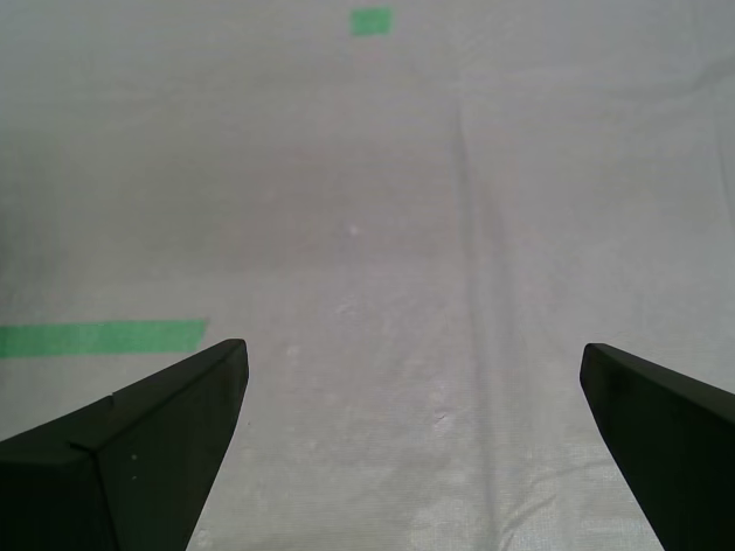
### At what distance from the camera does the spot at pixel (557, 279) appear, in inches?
roughly 11.1 in

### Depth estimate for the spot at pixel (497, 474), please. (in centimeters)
roughly 25.7 cm

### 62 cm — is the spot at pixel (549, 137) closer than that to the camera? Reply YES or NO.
YES

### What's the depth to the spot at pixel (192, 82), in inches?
roughly 12.0 in

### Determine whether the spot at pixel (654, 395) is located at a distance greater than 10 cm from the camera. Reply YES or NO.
NO

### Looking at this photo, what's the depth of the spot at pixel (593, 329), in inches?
roughly 10.9 in

